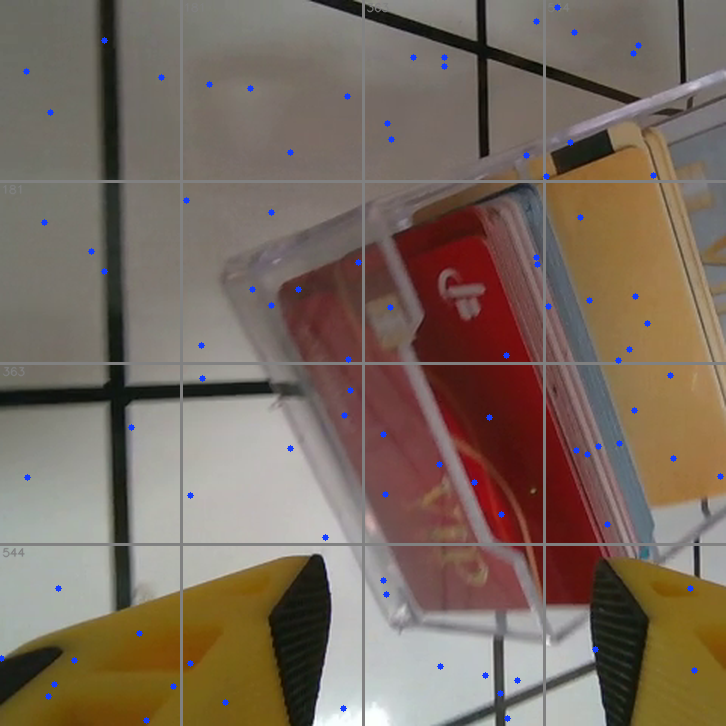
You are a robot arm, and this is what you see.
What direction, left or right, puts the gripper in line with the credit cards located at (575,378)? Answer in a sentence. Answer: With respect to the fingers, the credit cards located at (575,378) are located on the right.
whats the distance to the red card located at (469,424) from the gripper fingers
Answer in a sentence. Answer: Distance from the claw tips to the red card located at (469,424) is estimated at 3.7 centimeters.
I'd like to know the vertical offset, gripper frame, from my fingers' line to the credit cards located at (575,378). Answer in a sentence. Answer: The vertical component of the credit cards located at (575,378)'s offset from the gripper axis, in the wrist image, is 1.5 centimeters up.
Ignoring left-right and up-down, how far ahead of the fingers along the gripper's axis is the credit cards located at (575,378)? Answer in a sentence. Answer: Counting only the direction the gripper points, the credit cards located at (575,378) are ahead of the jaw tips by 4.1 centimeters.
